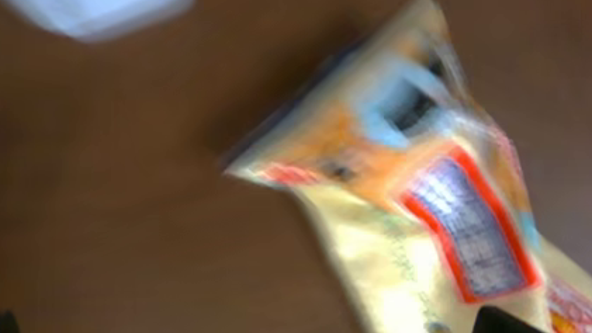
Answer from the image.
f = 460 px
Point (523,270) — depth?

approximately 27.7 centimetres

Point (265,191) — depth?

approximately 30.7 centimetres

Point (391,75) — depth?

approximately 26.2 centimetres

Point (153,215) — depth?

approximately 30.6 centimetres

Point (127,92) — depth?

approximately 31.6 centimetres

